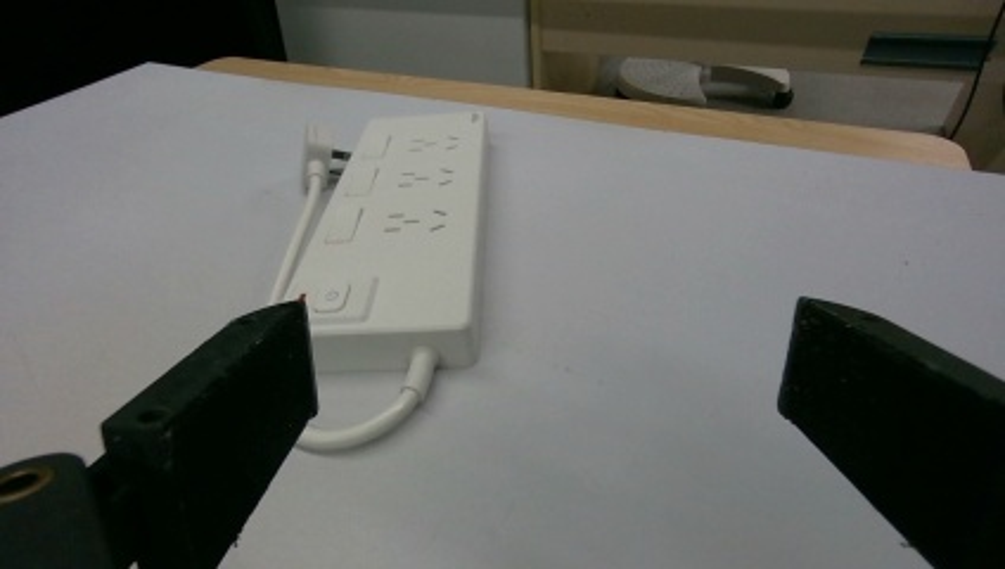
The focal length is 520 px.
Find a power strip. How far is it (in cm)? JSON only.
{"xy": [385, 278], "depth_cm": 23.3}
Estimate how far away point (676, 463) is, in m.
0.18
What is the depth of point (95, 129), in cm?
46.5
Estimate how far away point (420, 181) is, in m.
0.30
